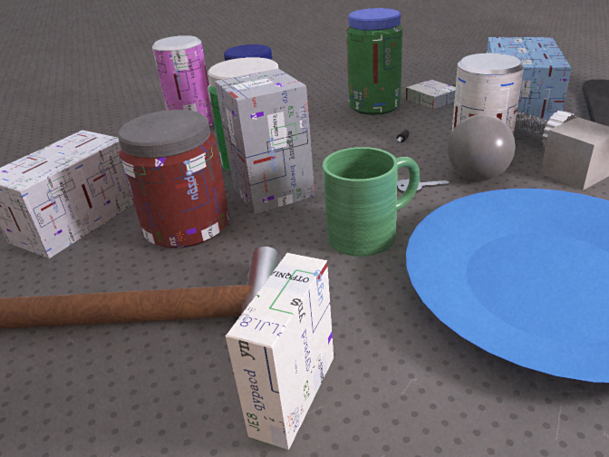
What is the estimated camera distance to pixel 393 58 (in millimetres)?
723

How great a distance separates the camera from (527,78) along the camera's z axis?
2.154 feet

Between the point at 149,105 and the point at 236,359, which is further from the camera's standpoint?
the point at 149,105

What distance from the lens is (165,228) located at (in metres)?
0.496

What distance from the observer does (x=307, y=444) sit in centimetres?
32.3

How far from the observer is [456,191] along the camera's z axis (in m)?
0.564

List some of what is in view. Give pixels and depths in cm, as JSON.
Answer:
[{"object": "jar", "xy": [174, 177], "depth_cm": 46.7}, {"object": "box", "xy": [283, 349], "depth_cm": 28.5}, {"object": "mug", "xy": [364, 200], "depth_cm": 44.6}]

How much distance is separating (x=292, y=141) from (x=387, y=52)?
27.0 centimetres

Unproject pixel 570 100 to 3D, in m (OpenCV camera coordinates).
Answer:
(0.401, -0.194, 0.761)

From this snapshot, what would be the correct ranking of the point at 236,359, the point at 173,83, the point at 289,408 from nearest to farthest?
1. the point at 236,359
2. the point at 289,408
3. the point at 173,83

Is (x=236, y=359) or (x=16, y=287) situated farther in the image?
(x=16, y=287)

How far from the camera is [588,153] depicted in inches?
20.67

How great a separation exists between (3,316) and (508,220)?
448 millimetres

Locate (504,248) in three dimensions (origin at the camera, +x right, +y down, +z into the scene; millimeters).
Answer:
(183, 19, 465)

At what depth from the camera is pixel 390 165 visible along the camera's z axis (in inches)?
18.75

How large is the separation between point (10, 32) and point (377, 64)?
1.192 metres

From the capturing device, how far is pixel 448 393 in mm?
345

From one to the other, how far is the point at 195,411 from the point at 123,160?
0.238m
